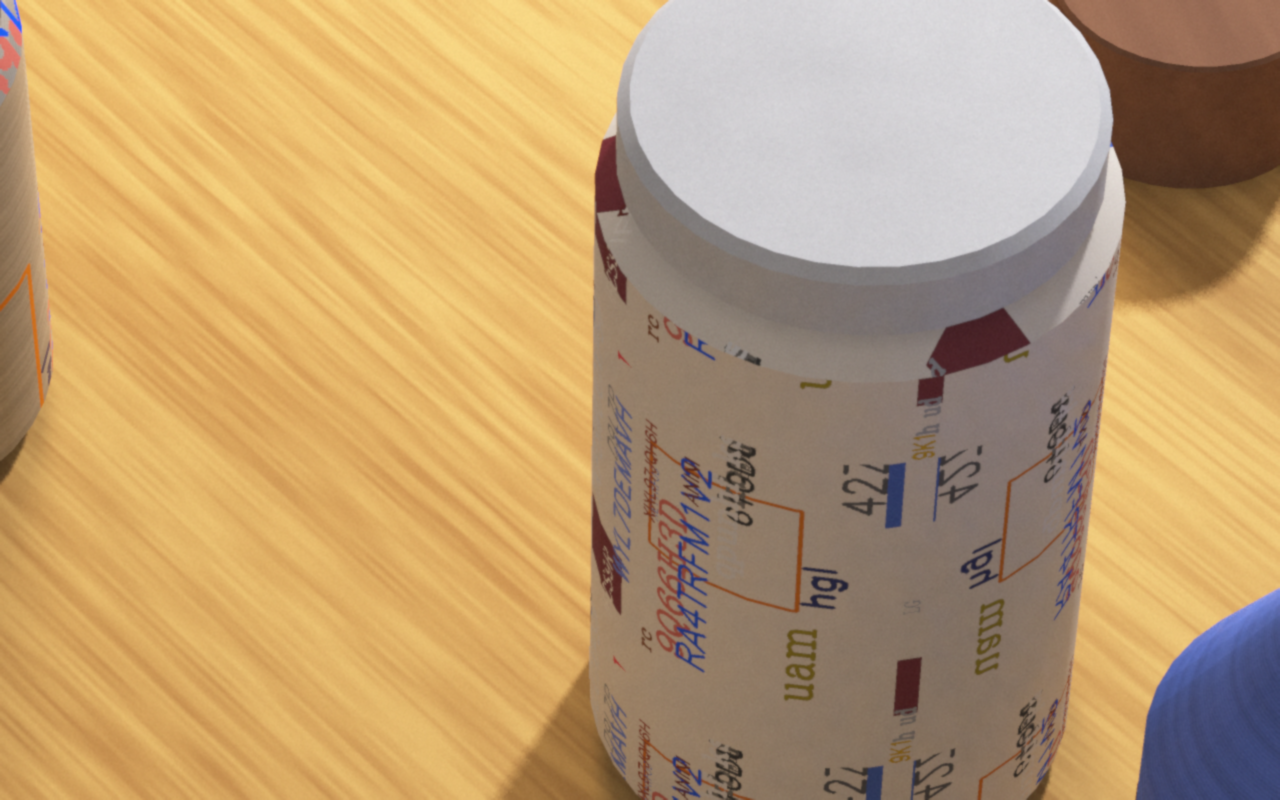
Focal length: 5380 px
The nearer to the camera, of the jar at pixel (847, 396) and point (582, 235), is the jar at pixel (847, 396).
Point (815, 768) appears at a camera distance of 0.90 meters.
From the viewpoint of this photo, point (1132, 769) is 0.94 meters away.
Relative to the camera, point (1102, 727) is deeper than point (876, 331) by 0.12 meters.
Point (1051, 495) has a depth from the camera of 0.87 meters.
